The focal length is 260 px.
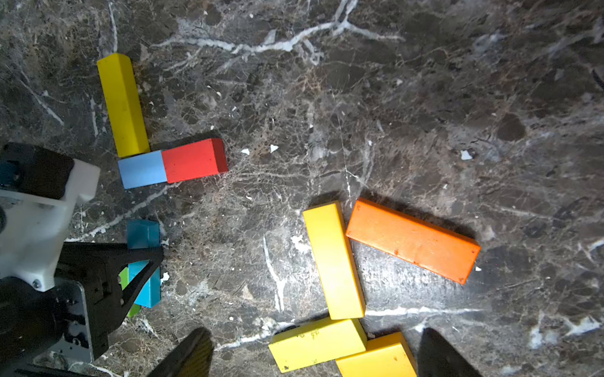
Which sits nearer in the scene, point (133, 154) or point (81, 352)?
point (81, 352)

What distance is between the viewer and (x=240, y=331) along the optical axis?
0.264 meters

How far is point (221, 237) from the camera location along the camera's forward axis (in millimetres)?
255

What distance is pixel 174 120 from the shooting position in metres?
0.254

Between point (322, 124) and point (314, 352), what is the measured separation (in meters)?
0.183

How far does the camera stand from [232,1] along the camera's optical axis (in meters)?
0.215

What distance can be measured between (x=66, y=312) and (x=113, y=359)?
0.701 feet

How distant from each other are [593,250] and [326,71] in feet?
0.694

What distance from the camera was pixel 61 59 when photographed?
0.963 feet

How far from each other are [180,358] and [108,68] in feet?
0.915

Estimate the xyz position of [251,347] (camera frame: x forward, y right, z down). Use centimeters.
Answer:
(26.2, -5.1, 15.2)

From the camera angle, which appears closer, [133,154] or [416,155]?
[416,155]

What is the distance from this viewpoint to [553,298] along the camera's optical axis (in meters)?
0.166

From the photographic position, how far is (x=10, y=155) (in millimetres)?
189

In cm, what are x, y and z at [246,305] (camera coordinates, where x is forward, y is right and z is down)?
(25.7, -5.5, 10.9)

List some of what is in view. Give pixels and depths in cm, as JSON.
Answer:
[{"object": "long yellow block", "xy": [122, 104], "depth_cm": 25.5}]

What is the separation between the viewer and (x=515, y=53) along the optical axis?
0.509 feet

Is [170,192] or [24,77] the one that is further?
[24,77]
